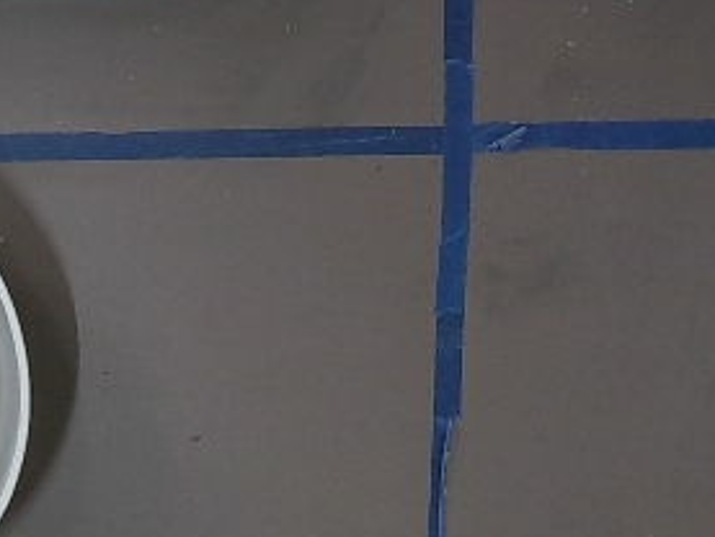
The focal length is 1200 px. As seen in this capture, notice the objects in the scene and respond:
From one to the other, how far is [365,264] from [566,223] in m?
0.072

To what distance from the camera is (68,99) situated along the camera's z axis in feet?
1.383

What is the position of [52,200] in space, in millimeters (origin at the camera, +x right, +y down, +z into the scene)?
(-110, -25, 427)

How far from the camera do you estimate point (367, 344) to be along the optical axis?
44.3 cm

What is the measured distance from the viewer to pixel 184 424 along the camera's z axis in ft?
1.452

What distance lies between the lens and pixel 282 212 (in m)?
0.433

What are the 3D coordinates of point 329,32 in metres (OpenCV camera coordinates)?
(-0.010, -0.082, 0.424)

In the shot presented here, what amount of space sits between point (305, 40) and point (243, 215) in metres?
0.065

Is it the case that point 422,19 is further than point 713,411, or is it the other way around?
point 713,411

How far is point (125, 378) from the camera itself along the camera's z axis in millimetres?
439

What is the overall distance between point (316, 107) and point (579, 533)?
187 millimetres

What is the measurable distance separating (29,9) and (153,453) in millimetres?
167

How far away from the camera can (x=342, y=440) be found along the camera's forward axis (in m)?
0.447

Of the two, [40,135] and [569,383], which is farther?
[569,383]

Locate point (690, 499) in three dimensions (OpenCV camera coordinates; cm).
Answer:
(12.3, 8.6, 46.1)

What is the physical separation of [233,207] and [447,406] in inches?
4.24

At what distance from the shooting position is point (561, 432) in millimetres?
453

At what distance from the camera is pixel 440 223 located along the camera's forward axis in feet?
1.435

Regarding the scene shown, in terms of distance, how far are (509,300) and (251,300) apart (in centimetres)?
9.3

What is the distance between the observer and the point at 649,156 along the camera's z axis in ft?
1.442
